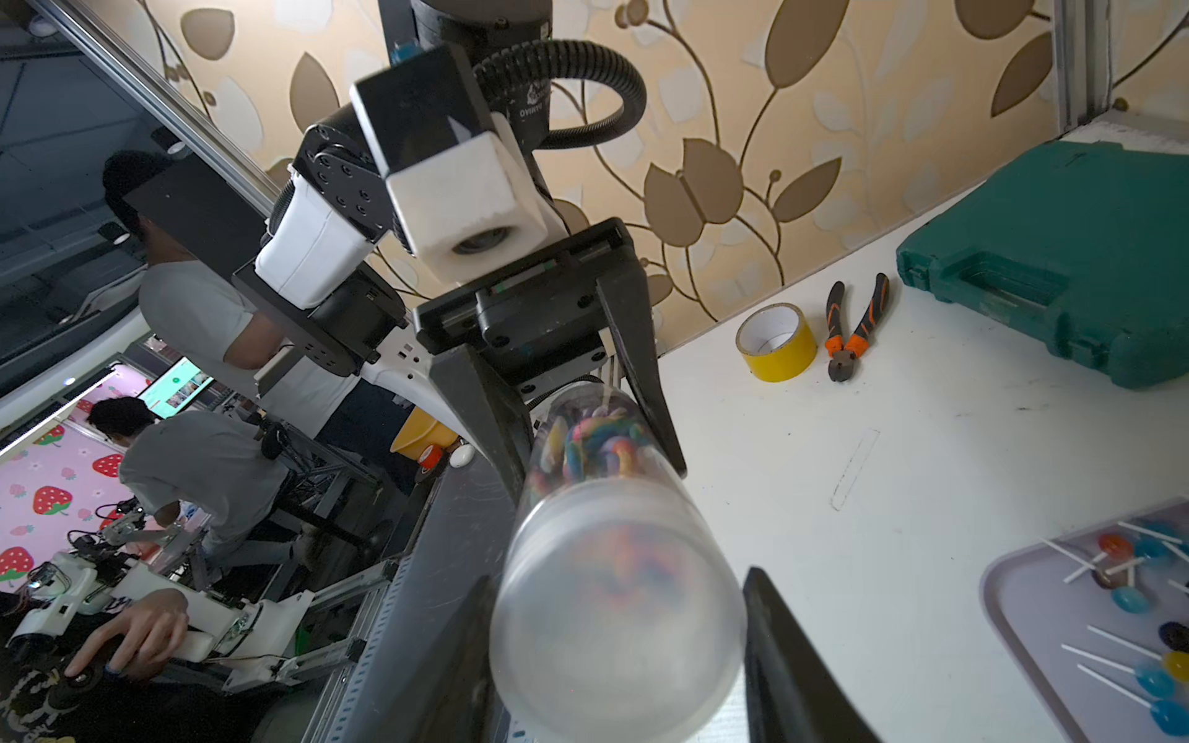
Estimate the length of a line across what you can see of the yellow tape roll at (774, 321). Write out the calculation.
True span ≈ 9.9 cm
Opposite edges: (760, 309), (791, 377)
Span in pixels = sqrt((791 - 760)^2 + (377 - 309)^2) = 75 px
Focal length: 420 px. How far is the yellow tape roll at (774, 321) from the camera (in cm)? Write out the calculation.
Distance from the camera = focal length * true span / span in pixels = 420 * 9.9 / 75 = 55.4 cm
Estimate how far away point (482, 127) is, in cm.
10.0
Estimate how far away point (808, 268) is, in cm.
69.3
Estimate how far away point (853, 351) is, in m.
0.47
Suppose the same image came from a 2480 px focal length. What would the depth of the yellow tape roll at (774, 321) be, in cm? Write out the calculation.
Distance from the camera = focal length * true span / span in pixels = 2480 * 9.9 / 75 = 327.4 cm
